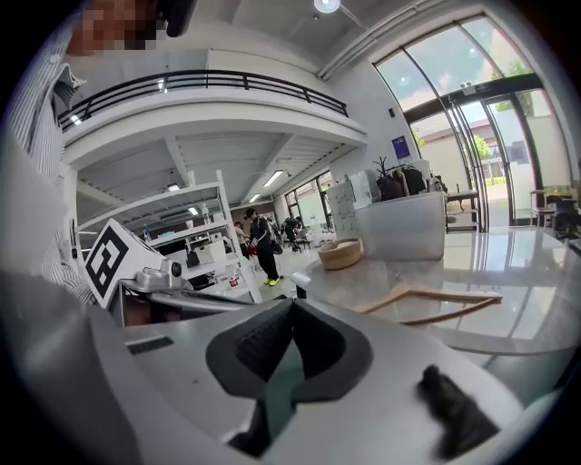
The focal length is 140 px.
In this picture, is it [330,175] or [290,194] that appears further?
[290,194]

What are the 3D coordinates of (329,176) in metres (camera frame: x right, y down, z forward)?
(1.246, -1.872, 4.377)

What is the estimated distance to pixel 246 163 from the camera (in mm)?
3168

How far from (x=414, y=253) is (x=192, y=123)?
7.311ft

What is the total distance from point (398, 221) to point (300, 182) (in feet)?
15.585

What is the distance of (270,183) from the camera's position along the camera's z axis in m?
4.164

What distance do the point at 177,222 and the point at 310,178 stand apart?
5.286 meters

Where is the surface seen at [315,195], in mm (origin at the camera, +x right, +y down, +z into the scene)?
(800, -1300, 4798)

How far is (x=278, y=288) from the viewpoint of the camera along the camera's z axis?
107.97 inches

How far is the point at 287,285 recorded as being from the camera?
2.760 meters

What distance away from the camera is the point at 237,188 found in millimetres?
4675

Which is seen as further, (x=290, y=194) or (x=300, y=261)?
(x=290, y=194)

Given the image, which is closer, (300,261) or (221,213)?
(221,213)

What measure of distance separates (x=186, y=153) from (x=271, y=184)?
3.121m

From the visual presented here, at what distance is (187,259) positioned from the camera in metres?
1.489

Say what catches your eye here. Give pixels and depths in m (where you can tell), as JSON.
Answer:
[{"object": "glossy table", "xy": [508, 272]}, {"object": "basket", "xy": [340, 254], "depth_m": 0.557}, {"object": "hanger", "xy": [451, 297]}]

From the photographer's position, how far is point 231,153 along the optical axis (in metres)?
2.542

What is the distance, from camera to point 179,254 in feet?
4.822
